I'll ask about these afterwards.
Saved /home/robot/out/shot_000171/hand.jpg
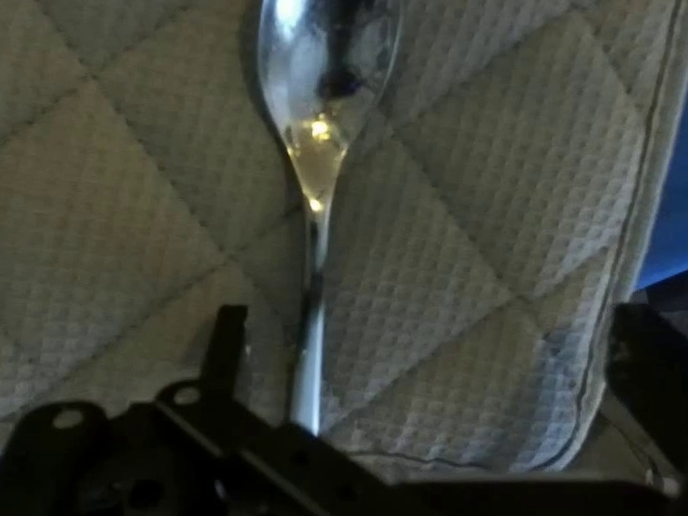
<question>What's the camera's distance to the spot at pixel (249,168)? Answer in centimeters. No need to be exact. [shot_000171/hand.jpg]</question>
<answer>16 cm</answer>
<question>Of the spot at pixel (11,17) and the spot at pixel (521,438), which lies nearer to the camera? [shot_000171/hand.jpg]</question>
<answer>The spot at pixel (11,17)</answer>
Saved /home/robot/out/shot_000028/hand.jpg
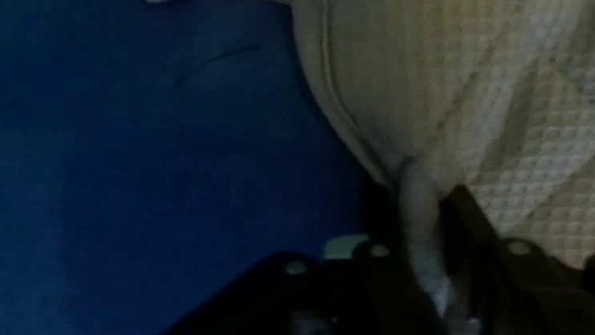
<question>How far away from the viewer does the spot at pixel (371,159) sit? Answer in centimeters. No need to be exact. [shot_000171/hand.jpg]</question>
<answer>17 cm</answer>
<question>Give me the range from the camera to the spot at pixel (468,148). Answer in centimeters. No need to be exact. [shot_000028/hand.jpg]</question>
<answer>17 cm</answer>
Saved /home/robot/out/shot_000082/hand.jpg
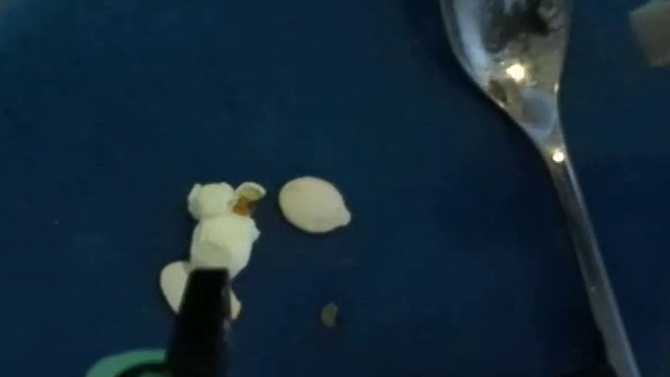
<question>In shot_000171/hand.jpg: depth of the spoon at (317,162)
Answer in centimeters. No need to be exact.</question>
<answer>16 cm</answer>
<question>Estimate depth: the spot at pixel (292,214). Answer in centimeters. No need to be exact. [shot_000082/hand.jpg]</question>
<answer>20 cm</answer>
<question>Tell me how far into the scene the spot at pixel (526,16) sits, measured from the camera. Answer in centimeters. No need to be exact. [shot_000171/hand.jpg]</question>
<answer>17 cm</answer>
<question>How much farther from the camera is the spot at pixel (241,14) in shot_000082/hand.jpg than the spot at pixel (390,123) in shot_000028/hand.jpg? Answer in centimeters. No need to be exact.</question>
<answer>4 cm</answer>
